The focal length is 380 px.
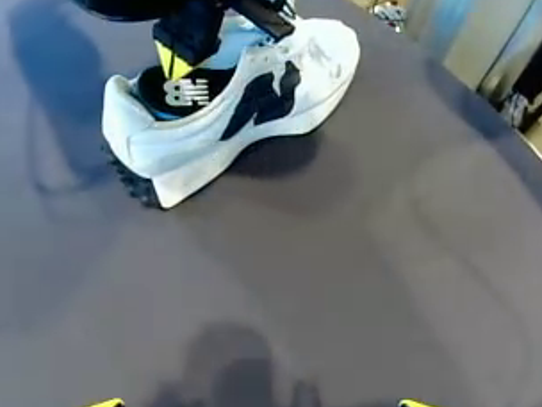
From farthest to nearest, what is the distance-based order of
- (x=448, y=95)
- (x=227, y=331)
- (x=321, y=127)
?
(x=448, y=95)
(x=321, y=127)
(x=227, y=331)

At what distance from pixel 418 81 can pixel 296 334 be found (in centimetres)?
34.3

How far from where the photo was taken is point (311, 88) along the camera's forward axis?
352 mm

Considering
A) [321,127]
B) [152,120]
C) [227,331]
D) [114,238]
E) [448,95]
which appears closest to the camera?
[152,120]

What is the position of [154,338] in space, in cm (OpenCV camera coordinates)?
(-9.5, 10.7, 28.2)

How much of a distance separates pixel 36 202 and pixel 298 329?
0.286 meters

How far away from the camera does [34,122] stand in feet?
1.248

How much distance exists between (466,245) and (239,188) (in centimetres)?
22.8

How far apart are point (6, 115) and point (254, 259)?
0.369 m

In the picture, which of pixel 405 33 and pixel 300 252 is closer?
pixel 300 252

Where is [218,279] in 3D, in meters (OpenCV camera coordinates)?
(-0.044, 0.063, 0.308)

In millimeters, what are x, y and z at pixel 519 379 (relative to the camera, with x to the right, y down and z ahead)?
(245, 159, 278)

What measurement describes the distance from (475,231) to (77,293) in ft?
1.266

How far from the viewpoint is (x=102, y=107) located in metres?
0.390

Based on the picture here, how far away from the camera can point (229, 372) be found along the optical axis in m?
0.274

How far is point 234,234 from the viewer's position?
32.7 centimetres

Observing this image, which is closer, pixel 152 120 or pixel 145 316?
pixel 152 120

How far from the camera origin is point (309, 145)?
1.233 ft

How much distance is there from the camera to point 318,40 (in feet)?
1.173

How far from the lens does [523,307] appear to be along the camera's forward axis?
1.021 feet

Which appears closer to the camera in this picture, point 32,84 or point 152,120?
point 152,120

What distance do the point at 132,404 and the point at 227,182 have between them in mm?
212

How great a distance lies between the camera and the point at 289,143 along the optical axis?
37.6 cm
